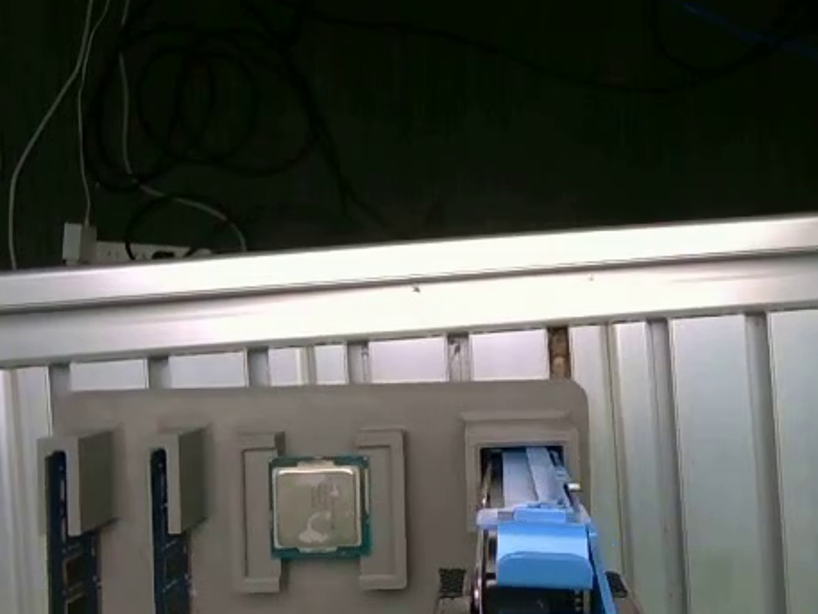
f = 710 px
Operator: will need to grip the square silver processor chip at (315,494), how wide is it
(Unit: mm)
Robot: 33 mm
Operator: What's the depth of the square silver processor chip at (315,494) in this frame (mm)?
Robot: 261 mm
